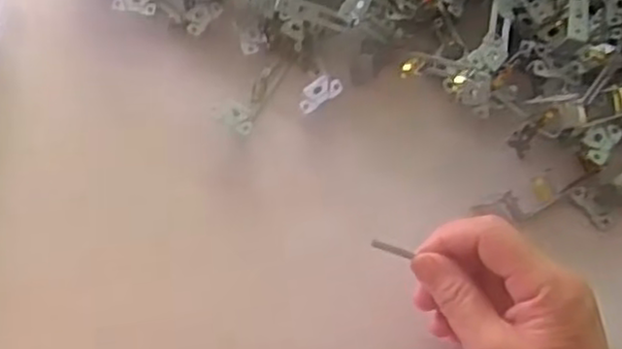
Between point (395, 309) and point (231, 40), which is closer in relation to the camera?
point (395, 309)

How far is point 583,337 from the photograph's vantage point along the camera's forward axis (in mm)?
372

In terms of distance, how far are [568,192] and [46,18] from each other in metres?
0.41

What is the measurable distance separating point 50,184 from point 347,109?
0.703ft

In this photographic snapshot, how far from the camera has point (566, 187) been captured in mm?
484

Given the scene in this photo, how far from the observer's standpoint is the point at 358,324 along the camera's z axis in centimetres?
45.7

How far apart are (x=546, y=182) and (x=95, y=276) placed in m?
0.30

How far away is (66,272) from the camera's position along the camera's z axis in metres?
0.47

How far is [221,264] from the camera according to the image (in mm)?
472

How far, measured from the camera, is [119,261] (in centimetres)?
47.0

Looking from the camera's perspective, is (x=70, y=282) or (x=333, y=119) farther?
(x=333, y=119)

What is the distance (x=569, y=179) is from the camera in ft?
1.59

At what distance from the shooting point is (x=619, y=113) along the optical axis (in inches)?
18.96

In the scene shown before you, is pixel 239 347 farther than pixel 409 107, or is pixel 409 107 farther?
pixel 409 107

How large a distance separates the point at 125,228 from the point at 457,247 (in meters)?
0.22

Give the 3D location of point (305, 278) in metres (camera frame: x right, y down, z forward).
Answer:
(-0.005, 0.067, 0.471)

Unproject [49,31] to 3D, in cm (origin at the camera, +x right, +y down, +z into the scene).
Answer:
(-20.4, -11.2, 54.8)

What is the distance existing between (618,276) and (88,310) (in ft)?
1.11

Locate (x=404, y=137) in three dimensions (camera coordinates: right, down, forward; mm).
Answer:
(65, -27, 518)

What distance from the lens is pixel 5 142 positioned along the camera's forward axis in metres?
0.50
